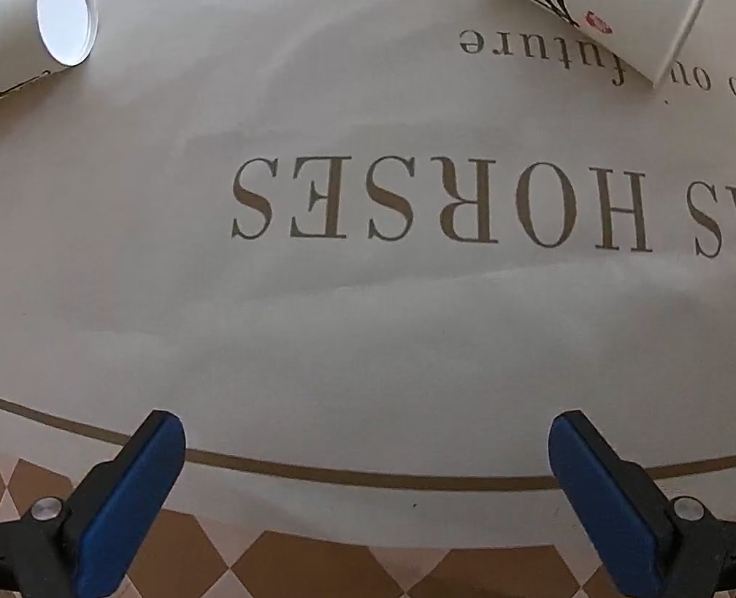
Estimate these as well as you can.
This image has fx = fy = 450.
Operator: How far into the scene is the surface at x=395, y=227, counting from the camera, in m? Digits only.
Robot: 0.142
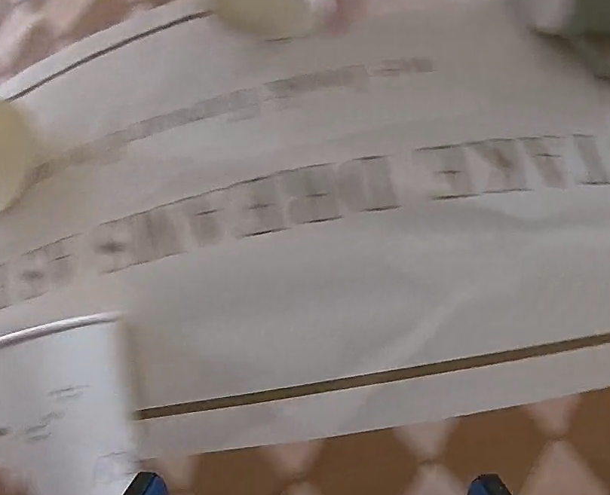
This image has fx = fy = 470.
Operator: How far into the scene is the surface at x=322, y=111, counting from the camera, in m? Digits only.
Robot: 0.237
